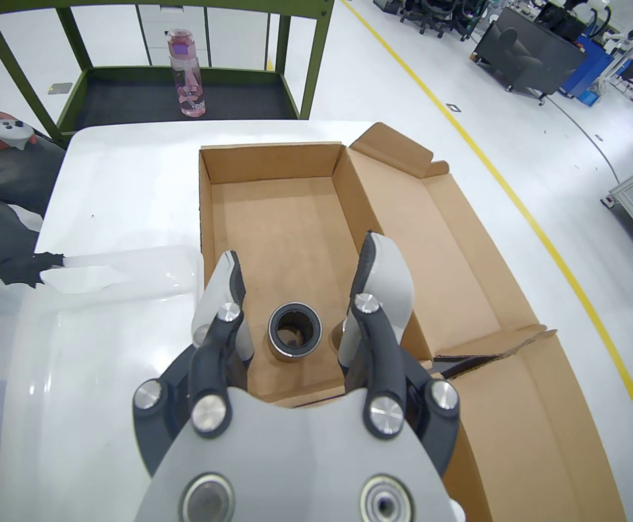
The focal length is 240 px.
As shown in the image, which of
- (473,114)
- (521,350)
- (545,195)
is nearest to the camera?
(521,350)

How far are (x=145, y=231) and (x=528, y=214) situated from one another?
202.4cm

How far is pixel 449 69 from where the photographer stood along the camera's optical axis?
2.418 meters

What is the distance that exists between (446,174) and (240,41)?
1.785m

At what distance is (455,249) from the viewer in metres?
0.387

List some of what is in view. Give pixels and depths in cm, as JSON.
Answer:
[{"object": "green cart", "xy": [282, 46], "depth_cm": 79.5}, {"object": "pink bottle", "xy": [187, 73], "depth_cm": 63.9}]

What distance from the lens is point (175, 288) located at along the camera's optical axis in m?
0.283

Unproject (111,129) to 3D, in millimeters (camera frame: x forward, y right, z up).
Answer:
(405, -352, 220)

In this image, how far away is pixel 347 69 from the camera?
6.358 feet

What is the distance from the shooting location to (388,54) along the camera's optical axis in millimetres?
2264

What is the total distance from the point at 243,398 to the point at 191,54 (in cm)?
83.4

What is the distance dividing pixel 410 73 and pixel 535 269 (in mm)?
2018

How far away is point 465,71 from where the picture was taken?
251.5cm

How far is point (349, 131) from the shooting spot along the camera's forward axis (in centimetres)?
49.3

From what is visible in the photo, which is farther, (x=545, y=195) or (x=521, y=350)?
(x=545, y=195)

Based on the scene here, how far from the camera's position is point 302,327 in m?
0.255

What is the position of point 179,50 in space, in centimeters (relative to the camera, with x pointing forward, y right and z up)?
(57.8, -33.2, 52.2)

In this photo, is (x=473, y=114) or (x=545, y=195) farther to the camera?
(x=473, y=114)
